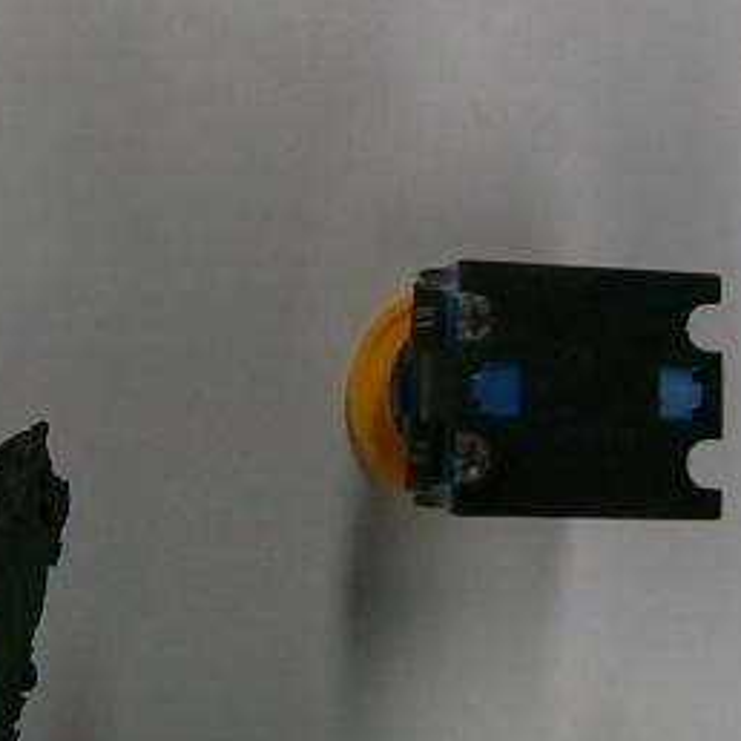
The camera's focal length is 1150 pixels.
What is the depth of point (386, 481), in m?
0.20
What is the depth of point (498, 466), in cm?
13.0
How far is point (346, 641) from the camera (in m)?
0.19
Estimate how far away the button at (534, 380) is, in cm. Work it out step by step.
Actual size ~ 2.9 cm
Edge pixels: (532, 518), (537, 265)
Apparent size = sqrt((537 - 532)**2 + (518 - 265)**2) = 253 px
Depth = focal length * actual size / apparent size = 1150 * 2.9 / 253 = 13.2 cm
